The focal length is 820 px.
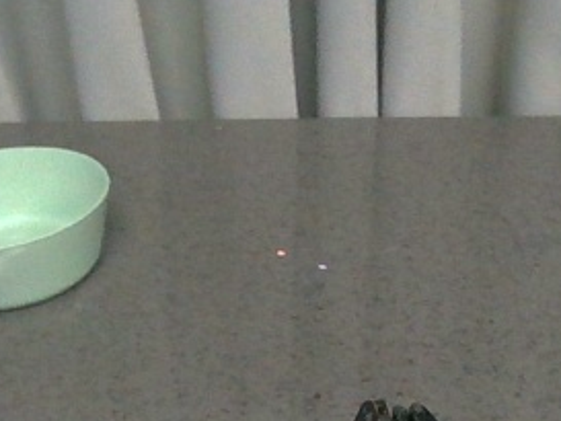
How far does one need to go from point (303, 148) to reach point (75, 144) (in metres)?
0.171

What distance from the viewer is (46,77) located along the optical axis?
671 millimetres

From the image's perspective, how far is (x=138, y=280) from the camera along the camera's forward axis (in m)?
0.456

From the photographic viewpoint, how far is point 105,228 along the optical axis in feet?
1.657

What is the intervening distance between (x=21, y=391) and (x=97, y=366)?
3.6cm

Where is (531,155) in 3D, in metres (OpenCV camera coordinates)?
(0.179, -0.039, 0.581)

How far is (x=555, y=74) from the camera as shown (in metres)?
0.631

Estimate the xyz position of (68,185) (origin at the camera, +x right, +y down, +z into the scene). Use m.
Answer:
(-0.127, -0.015, 0.494)

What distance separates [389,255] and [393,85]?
0.216 metres

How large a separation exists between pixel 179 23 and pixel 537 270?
343mm

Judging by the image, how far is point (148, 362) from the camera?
1.291ft

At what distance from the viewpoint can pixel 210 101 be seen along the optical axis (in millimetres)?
676

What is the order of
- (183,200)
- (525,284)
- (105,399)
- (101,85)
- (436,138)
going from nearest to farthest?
(105,399)
(525,284)
(183,200)
(436,138)
(101,85)

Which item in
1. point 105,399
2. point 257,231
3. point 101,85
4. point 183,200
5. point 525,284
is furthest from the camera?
point 101,85

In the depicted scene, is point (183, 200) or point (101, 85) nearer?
point (183, 200)

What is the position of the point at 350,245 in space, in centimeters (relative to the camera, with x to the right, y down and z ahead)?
(4.1, 2.1, 48.2)

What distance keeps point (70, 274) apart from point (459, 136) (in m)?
0.312

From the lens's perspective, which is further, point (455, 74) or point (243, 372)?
point (455, 74)

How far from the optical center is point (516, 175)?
556 millimetres

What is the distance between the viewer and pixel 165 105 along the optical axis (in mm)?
678

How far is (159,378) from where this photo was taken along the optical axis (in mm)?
383

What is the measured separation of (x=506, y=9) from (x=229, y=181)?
26.2 cm

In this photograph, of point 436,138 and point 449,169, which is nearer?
point 449,169
